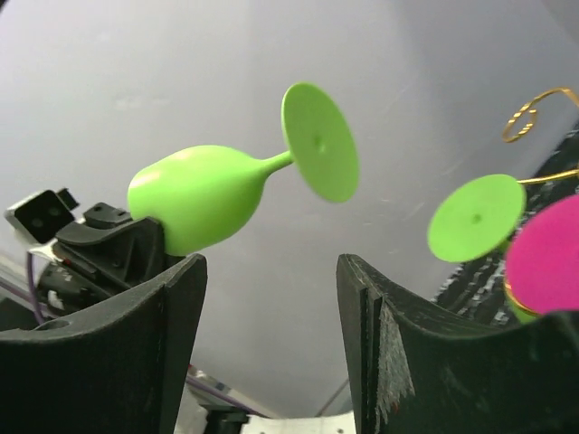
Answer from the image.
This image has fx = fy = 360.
<question>How much distance separates the camera from point (418, 172)? I need it in inches. Leave out the unit.</question>
<answer>28.4</answer>
<question>Is point (533, 172) further back in the scene than point (223, 33)? Yes or no?</question>
<answer>yes</answer>
<question>What's the z-distance of point (412, 276) from the camera? I need it in inches. Leave out the unit.</question>
<answer>30.3</answer>
<question>Compared with point (241, 357), is point (160, 259) farther from the camera? Yes or no?</question>
<answer>no</answer>
<question>Estimate the camera's range to point (234, 197). I need it in inches. Leave out the unit.</question>
<answer>9.8</answer>
